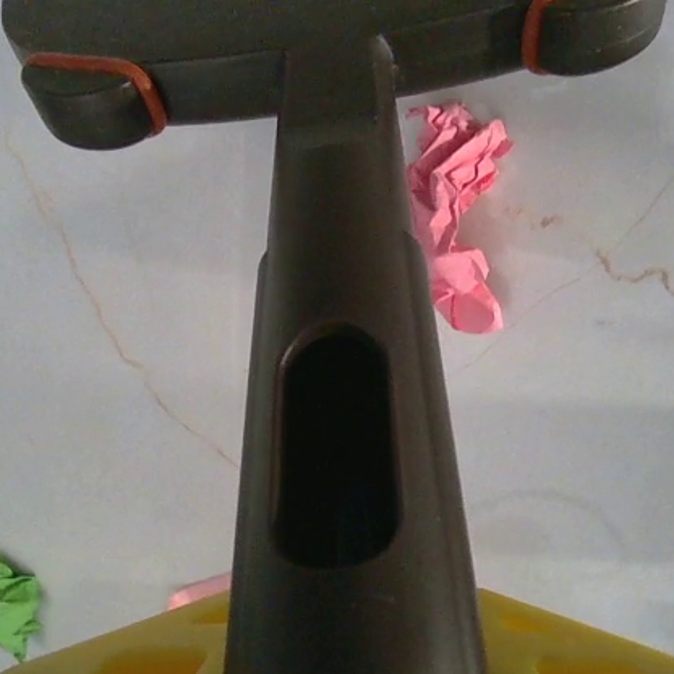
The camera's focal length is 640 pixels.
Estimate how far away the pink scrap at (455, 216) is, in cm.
20.6
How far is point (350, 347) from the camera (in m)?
0.073
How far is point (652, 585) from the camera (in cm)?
25.1
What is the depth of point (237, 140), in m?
0.233
